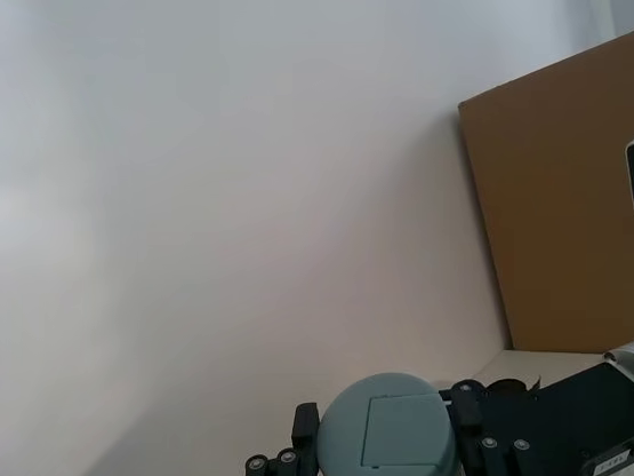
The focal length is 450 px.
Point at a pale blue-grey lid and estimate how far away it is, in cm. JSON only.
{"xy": [386, 454], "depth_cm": 15.5}
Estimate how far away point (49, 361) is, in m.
0.40
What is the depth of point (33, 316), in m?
0.40
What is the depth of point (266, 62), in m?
0.57
